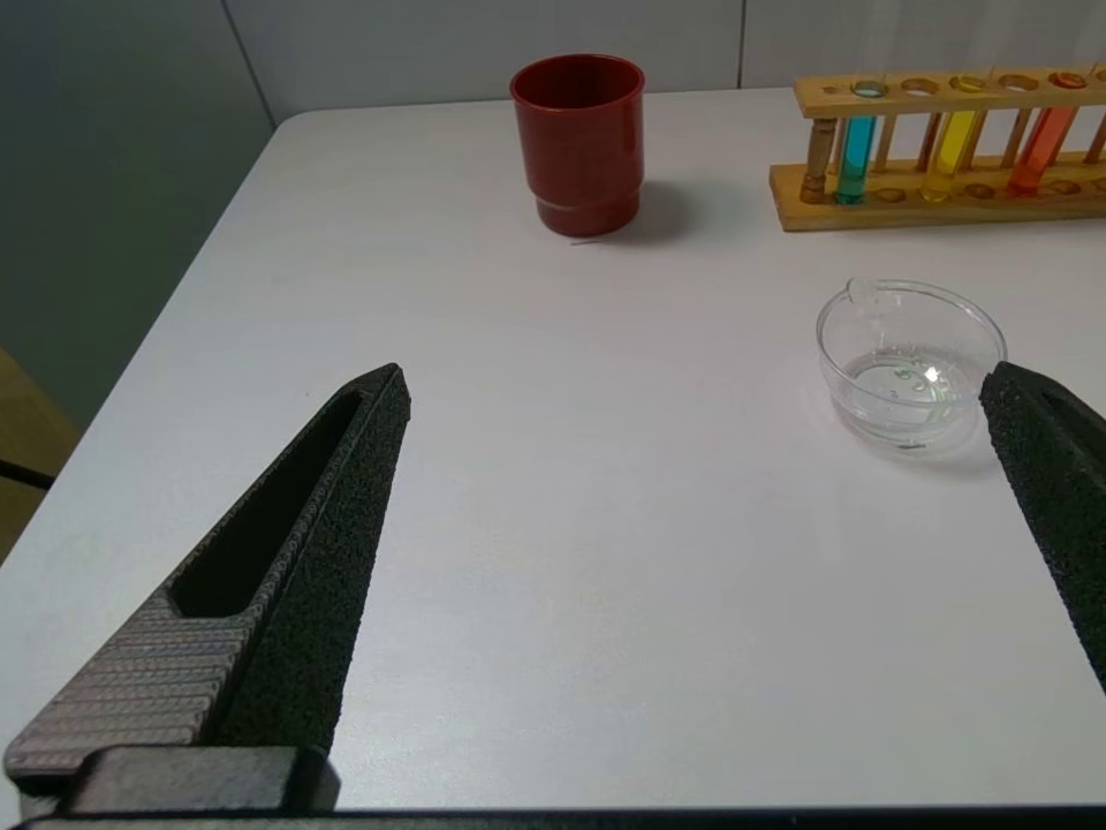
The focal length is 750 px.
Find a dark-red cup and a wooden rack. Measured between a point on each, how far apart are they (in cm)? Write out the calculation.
Dark-red cup: at (580, 90), depth: about 48.7 cm
Wooden rack: at (1091, 180), depth: about 49.2 cm
Offset across the image: about 34.5 cm
Depth offset = 49.2 - 48.7 = 0.5 cm
Straight-line distance = sqrt(offset across the image^2 + depth offset^2) = sqrt(34.5^2 + 0.5^2) = 34.5 cm
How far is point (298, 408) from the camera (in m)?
0.390
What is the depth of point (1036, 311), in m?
0.424
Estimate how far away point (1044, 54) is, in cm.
62.3
